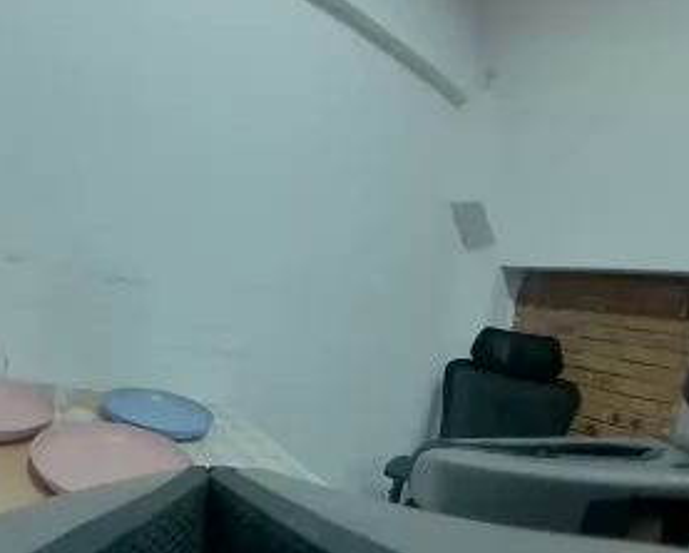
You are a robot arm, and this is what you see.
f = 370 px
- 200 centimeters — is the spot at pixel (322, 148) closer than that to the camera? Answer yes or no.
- Yes
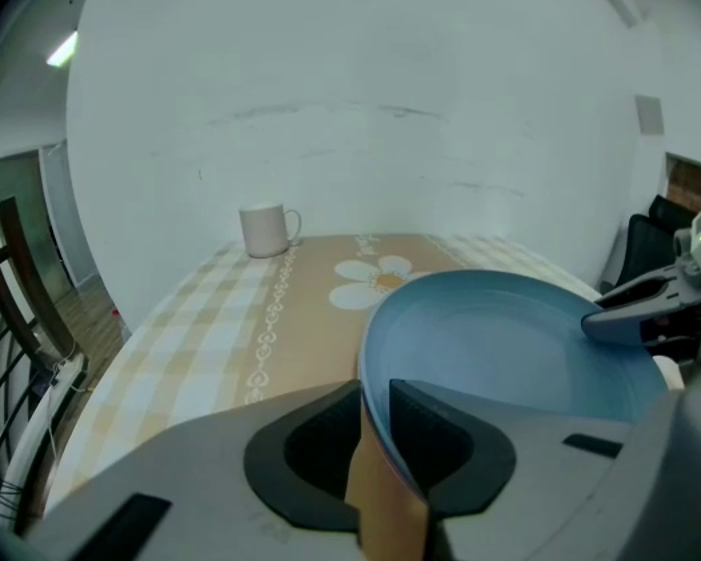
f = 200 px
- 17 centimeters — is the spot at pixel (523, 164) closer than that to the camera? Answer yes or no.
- No
